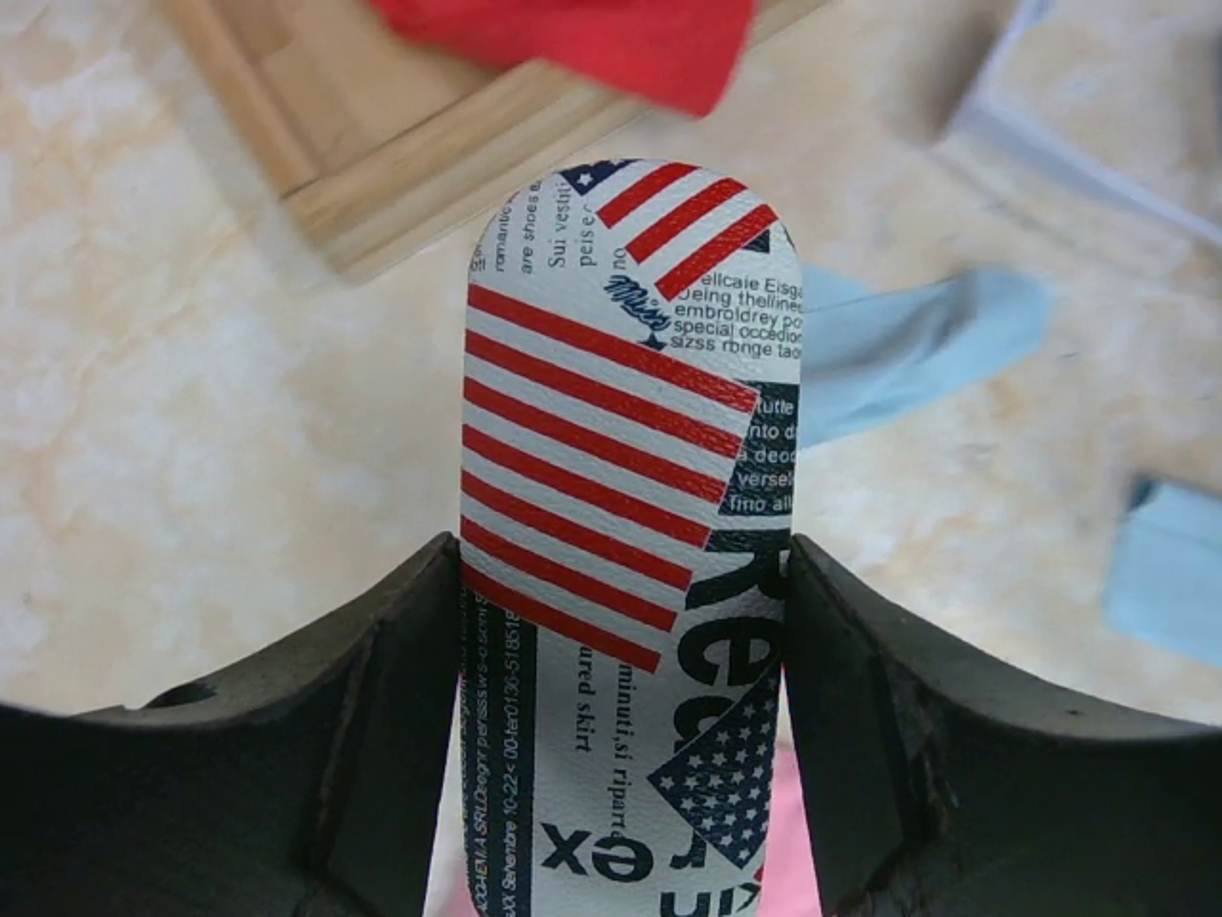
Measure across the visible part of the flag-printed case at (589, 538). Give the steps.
Physical size ≈ 5.6 cm
Edge pixels: (463, 535), (786, 545)
Apparent size = √((786 − 463)² + (545 − 535)²) = 323 px
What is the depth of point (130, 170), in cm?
28.2
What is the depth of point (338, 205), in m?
0.235
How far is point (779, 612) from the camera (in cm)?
12.9
